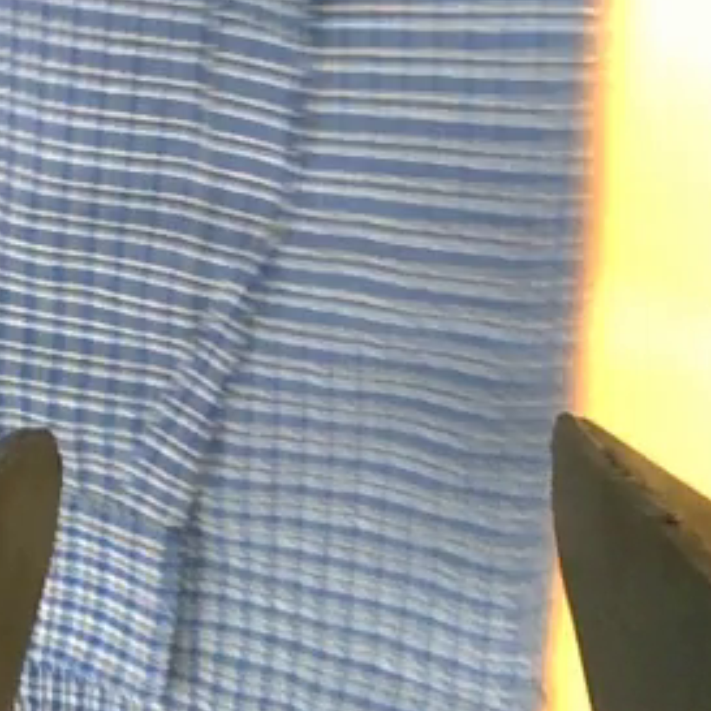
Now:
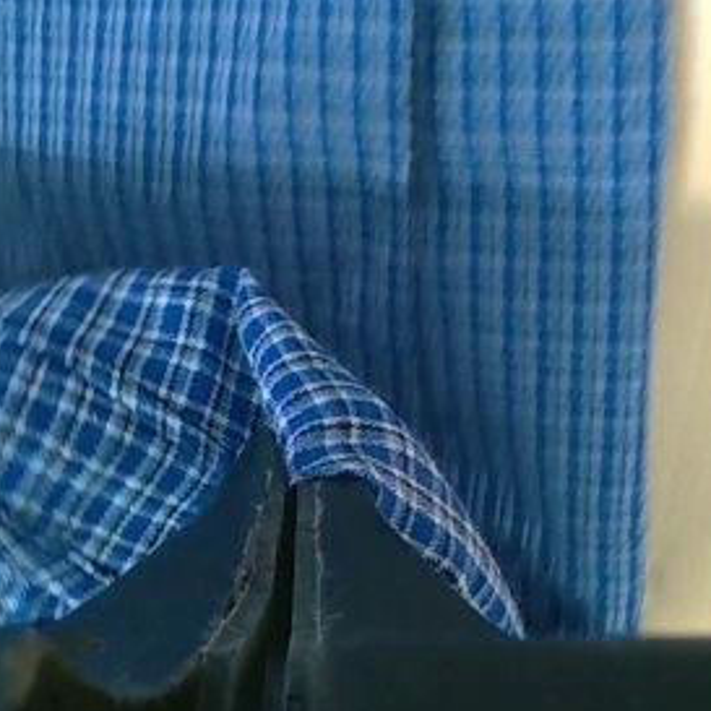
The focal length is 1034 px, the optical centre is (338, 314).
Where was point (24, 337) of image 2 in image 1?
out of view
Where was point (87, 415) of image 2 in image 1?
out of view
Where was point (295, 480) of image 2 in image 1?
on the gripper
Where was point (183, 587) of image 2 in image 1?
on the gripper
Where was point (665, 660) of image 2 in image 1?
on the gripper
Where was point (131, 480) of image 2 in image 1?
out of view
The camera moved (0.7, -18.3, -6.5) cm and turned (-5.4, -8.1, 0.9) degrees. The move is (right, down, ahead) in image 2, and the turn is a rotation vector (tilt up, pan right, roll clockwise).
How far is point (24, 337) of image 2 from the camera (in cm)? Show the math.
In image 1: out of view, so can't triangulate
Depth ≈ 21.3 cm
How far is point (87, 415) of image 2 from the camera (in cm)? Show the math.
In image 1: out of view, so can't triangulate
Depth ≈ 20.5 cm
